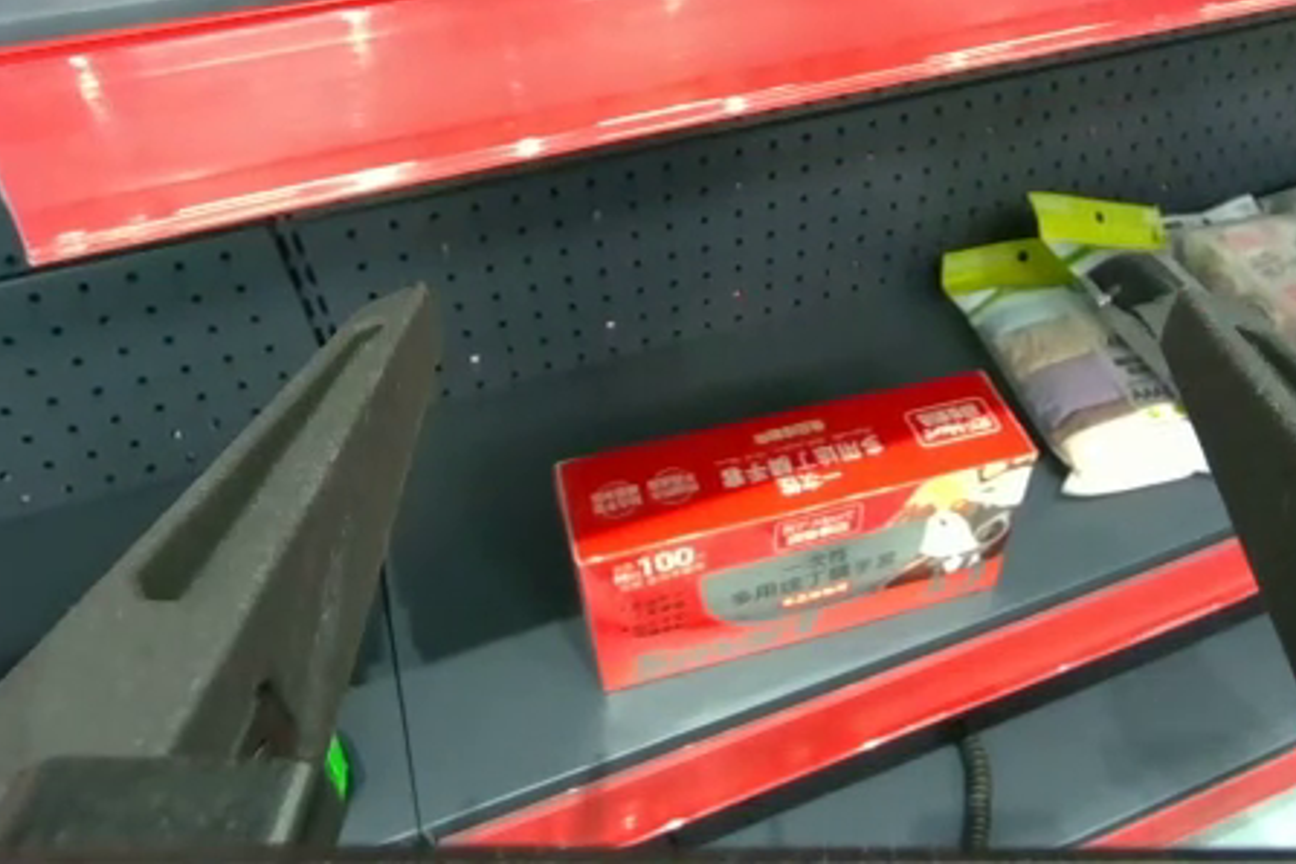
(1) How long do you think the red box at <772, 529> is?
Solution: 230 mm
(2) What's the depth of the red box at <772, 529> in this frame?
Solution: 462 mm
